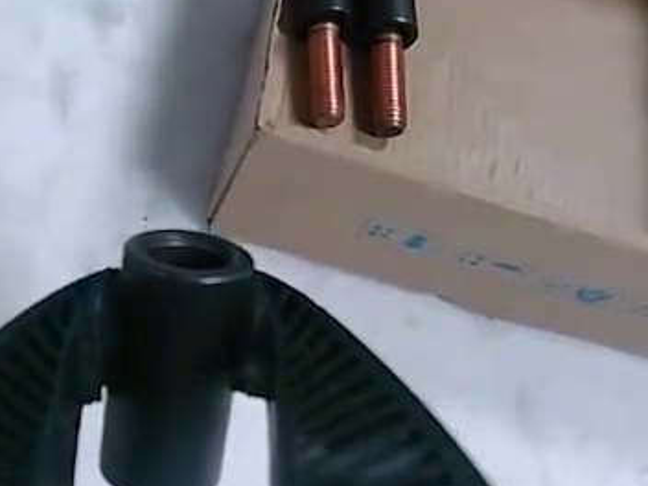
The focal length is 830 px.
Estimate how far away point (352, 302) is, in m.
0.21
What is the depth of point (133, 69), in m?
0.23
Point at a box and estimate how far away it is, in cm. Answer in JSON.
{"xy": [468, 254], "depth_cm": 19.5}
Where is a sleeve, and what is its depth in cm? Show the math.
Pixel: (168, 398)
Edge pixels: (110, 358), (236, 376)
Size in the image = √((236 − 110)² + (376 − 358)²) = 127 px
Actual size ≈ 1.9 cm
Distance from the camera = focal length × actual size / size in the image = 830 × 1.9 / 127 = 12.4 cm
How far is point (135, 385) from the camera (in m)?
0.12
